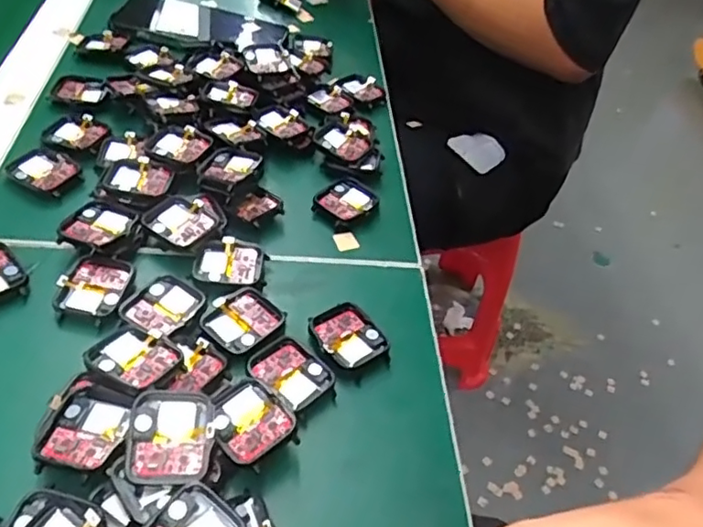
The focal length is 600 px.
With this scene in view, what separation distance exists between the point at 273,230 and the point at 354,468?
174mm

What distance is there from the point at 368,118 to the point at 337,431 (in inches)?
11.51

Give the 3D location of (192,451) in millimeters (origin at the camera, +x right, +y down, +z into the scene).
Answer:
(-73, 86, 277)

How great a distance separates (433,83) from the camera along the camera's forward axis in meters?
0.754

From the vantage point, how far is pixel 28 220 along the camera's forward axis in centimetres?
39.4

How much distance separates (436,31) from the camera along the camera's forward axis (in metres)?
0.698

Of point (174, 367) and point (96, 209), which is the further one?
point (96, 209)

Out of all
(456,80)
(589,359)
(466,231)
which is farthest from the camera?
(589,359)

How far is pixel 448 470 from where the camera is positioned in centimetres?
32.3

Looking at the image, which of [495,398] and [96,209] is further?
[495,398]

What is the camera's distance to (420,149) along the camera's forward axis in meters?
0.741

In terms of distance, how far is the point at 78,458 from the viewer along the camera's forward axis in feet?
0.899

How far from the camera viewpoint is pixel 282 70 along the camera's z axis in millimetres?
507

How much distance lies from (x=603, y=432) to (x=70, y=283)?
1.104 m

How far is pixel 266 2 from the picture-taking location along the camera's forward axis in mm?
664

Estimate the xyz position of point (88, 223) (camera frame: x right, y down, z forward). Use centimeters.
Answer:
(-16.5, -2.5, 37.8)

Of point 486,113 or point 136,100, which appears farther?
point 486,113

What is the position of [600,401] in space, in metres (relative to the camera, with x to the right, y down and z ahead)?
(0.519, 0.287, 1.254)

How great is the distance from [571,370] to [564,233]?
0.474 m

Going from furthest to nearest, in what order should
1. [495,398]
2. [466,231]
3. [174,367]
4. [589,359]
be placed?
[589,359] > [495,398] > [466,231] > [174,367]

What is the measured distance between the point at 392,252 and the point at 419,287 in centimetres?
3.5

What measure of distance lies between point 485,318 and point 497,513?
0.348m

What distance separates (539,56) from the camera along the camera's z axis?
635 millimetres
